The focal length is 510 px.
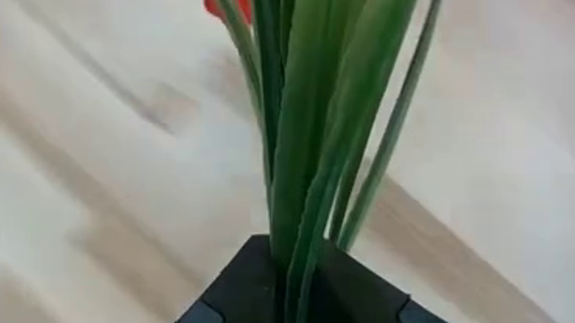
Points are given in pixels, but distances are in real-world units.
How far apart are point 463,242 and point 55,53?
0.173m

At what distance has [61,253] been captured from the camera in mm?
200

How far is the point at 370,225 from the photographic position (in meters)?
0.185

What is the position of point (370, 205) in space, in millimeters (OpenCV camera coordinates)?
(29, 16, 185)

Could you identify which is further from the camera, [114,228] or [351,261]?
[114,228]

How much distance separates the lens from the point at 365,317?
0.231 feet

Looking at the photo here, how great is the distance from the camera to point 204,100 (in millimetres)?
192

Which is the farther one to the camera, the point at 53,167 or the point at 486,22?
the point at 53,167

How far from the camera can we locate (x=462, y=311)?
0.182 meters

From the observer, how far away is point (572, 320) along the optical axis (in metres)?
0.177

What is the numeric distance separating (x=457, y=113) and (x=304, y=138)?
94mm

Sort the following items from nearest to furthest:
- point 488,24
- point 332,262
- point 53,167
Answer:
point 332,262, point 488,24, point 53,167

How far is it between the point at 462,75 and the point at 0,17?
18.3 cm

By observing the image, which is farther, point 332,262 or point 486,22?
point 486,22

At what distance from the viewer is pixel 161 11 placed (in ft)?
0.636

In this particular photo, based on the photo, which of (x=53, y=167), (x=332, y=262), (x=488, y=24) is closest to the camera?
(x=332, y=262)

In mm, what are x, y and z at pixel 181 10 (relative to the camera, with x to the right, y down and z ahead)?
(-41, -58, 193)

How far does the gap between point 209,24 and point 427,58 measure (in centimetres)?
8.1

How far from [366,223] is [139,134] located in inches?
3.68

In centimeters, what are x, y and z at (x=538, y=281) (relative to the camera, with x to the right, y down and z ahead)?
(8.6, 4.1, 17.8)

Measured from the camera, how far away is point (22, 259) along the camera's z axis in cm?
20.3

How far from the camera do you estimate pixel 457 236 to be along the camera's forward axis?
0.182 m
